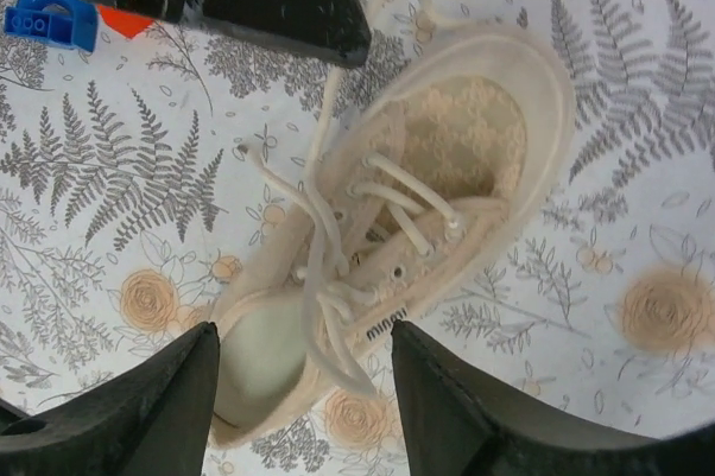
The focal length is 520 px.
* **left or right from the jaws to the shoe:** Right
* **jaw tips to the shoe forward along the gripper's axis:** 0.09 m
